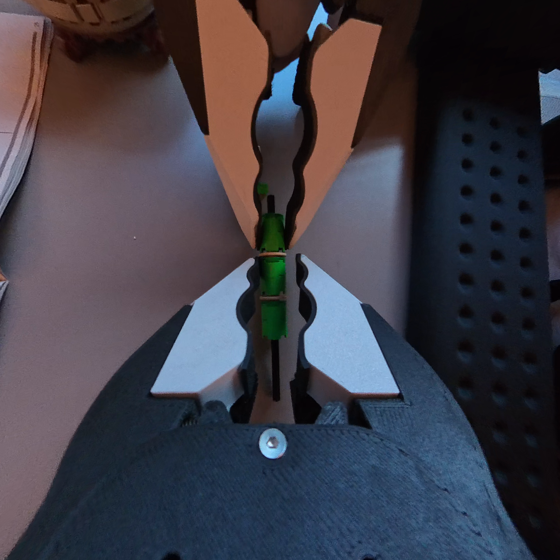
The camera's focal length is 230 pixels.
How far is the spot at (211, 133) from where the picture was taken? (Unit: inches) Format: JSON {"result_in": 4.0}
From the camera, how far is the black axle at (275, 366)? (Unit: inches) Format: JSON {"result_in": 5.6}
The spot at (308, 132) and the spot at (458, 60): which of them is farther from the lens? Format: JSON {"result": "spot at (458, 60)"}
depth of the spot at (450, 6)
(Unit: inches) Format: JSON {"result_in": 6.4}
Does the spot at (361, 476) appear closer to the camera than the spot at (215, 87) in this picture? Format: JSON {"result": true}
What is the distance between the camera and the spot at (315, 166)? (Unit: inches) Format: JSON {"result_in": 4.5}
